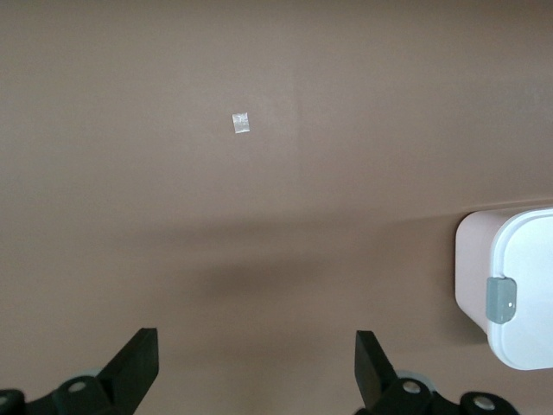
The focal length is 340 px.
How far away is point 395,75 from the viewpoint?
0.55 meters

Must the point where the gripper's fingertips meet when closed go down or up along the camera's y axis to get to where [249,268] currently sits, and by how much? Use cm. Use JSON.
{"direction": "down", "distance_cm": 3.7}

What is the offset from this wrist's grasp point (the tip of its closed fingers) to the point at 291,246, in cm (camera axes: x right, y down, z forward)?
(3.2, -0.1, 41.6)

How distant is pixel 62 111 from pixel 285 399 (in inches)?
24.76

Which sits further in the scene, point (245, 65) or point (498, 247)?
point (245, 65)

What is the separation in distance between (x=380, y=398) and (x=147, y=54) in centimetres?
55.7

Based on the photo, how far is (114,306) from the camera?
1.885 ft

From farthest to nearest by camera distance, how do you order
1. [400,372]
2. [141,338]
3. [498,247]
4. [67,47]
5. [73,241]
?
[400,372], [73,241], [67,47], [498,247], [141,338]

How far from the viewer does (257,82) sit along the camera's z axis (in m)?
0.53

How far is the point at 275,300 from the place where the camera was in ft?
1.95

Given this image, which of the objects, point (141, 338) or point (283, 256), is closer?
point (141, 338)

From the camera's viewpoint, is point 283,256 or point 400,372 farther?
point 400,372

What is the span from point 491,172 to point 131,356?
0.64m

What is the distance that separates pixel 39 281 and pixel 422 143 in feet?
2.26

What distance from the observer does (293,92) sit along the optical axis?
53.7 centimetres

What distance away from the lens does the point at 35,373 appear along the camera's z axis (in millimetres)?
585

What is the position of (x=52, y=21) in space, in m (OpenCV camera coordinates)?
(-0.338, -0.283, 0.495)

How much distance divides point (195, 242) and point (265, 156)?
18.6 centimetres

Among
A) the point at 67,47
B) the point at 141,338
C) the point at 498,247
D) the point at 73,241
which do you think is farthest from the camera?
the point at 73,241

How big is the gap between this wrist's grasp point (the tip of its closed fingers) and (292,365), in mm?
507

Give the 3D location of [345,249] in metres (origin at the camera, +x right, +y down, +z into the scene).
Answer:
(0.116, 0.067, 0.588)

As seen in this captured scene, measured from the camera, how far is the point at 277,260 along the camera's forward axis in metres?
0.58

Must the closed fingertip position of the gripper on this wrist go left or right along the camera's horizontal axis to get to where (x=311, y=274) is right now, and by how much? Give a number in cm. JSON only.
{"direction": "right", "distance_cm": 6.7}

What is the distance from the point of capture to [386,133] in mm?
559

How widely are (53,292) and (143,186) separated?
9.50 inches

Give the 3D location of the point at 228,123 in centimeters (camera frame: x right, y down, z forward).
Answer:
(-8.1, -14.1, 53.8)

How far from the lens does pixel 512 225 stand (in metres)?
0.45
